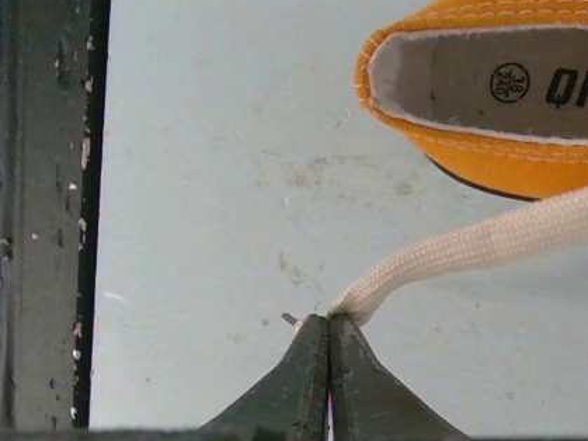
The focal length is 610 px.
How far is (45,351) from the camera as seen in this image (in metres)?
0.314

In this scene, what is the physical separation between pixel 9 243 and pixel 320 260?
174mm

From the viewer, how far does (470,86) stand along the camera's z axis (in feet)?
0.515

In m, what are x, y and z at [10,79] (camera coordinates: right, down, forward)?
(-0.133, -0.066, 0.296)

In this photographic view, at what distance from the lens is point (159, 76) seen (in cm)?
25.7

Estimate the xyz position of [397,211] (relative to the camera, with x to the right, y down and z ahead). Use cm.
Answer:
(3.8, -0.3, 21.5)

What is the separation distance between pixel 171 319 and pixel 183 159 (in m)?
0.072

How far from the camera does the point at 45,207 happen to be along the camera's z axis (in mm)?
298

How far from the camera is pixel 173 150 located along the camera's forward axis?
259mm

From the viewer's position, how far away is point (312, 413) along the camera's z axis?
0.085m

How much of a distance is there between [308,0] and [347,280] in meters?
0.103

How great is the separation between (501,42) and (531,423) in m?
0.129

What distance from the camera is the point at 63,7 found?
27.4 cm

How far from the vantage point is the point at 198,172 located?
0.836ft

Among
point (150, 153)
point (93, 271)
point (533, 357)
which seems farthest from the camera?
point (93, 271)

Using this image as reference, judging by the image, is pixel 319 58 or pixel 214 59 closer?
pixel 319 58

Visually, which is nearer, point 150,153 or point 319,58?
point 319,58

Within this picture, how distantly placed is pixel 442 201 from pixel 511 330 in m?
0.050

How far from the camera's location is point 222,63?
242 millimetres

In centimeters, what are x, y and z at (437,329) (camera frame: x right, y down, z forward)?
(5.2, 3.9, 21.4)

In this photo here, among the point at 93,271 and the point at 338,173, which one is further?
the point at 93,271

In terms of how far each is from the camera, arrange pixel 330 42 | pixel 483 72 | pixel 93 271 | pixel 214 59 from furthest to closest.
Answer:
pixel 93 271 → pixel 214 59 → pixel 330 42 → pixel 483 72

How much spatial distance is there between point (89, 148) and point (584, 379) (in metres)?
0.225
